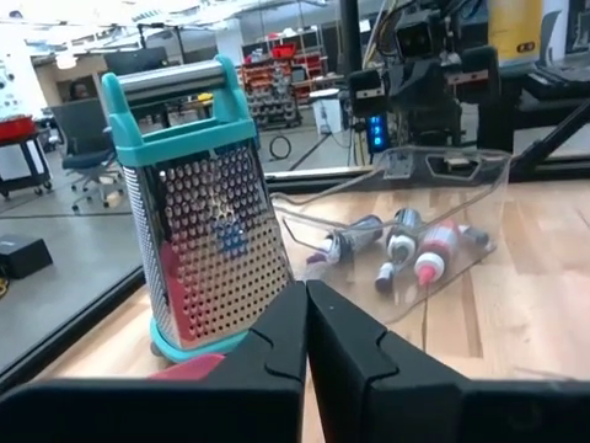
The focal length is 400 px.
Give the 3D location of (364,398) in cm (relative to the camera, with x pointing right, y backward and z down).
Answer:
(1.1, -6.2, 2.7)

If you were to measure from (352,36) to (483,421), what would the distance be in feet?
3.786

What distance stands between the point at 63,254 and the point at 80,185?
7.919 ft

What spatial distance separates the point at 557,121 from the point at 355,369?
1096mm

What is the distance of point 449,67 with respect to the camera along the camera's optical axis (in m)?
0.495

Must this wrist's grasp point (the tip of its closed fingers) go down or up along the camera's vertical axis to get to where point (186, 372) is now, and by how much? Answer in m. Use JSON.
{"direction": "down", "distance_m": 0.077}

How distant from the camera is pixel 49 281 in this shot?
258.9cm

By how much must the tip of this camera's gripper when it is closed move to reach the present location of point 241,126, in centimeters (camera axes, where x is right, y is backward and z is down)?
(-4.8, -21.9, -9.9)

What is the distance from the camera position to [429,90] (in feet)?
1.637

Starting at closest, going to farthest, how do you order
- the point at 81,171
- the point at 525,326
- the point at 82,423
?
1. the point at 82,423
2. the point at 525,326
3. the point at 81,171

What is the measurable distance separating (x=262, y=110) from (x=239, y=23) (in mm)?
1136

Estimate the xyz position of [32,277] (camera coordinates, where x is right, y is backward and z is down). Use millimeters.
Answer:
(-1867, -2691, 397)

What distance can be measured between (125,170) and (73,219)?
13.345 feet

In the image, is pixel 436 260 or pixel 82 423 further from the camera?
pixel 436 260

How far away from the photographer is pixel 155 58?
430.2 cm

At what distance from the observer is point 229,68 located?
13.37 inches

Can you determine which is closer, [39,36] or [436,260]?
[436,260]

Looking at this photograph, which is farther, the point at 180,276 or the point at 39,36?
the point at 39,36

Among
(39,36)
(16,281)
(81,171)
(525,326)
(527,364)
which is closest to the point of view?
(527,364)

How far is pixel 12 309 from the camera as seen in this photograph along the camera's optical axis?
2293mm

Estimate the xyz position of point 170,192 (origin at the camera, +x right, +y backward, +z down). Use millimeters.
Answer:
(-98, -307, -23)

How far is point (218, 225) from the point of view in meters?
0.329

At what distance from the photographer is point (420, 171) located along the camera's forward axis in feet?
2.330

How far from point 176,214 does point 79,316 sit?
0.225m

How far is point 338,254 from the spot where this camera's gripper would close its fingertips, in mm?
380

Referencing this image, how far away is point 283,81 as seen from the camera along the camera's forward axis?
543.0 cm

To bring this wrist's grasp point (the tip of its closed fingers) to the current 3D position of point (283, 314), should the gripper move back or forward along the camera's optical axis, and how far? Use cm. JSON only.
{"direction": "back", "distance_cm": 2.8}
